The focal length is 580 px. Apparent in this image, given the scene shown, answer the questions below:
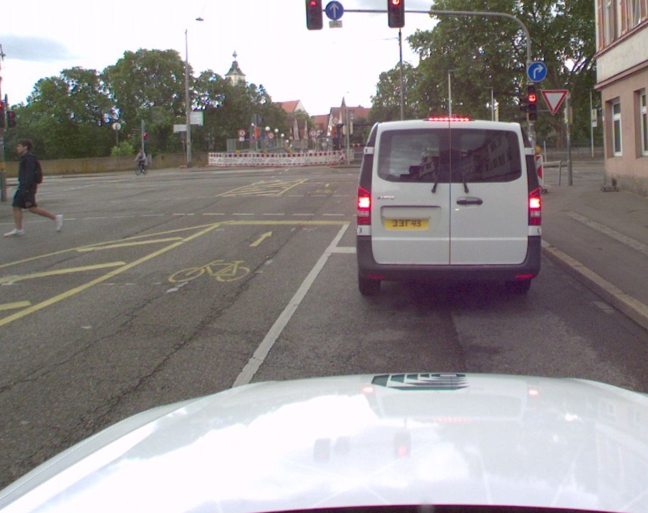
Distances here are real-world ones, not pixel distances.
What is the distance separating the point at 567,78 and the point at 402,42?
1681cm

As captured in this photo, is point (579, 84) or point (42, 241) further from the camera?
point (579, 84)

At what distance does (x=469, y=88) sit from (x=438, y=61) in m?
7.13

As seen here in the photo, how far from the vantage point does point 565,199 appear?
1460 centimetres

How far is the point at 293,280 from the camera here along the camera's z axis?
7273mm

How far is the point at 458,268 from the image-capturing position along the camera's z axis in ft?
17.8

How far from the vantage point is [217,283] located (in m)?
7.16

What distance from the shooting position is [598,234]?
9143 millimetres

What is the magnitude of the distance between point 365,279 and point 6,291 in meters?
4.25

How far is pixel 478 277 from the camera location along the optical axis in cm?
549

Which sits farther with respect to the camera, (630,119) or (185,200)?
(185,200)

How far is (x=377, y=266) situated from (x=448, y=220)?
81 centimetres

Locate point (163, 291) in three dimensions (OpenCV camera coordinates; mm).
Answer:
(-1731, 333, 6985)

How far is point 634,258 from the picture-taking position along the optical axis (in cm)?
722

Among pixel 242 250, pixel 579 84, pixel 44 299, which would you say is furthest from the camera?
pixel 579 84

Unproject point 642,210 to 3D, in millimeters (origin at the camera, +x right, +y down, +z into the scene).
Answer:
(6984, -921, 11720)

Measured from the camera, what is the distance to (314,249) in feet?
29.7

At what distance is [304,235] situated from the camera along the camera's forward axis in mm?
10738

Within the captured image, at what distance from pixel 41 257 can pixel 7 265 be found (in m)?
0.43

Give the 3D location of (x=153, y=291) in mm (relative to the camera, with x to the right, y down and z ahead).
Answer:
(-1819, 336, 6931)

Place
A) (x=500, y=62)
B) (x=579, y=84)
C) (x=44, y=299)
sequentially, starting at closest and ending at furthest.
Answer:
(x=44, y=299) → (x=500, y=62) → (x=579, y=84)

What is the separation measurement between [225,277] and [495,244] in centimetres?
357
